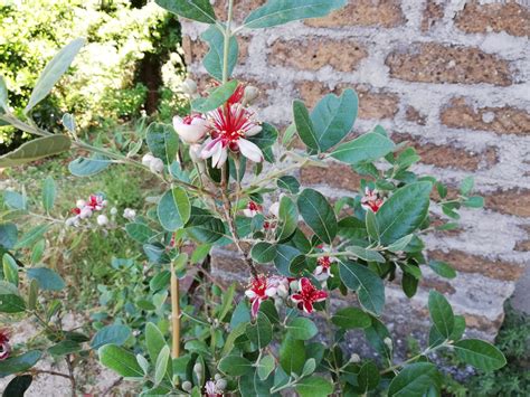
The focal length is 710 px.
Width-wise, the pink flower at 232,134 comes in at 44 millimeters.
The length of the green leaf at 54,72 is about 60 millimeters.
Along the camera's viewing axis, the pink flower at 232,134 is 480 millimeters out.
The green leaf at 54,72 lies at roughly 460 millimeters from the camera.
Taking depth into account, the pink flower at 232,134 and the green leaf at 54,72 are 123 millimeters apart.
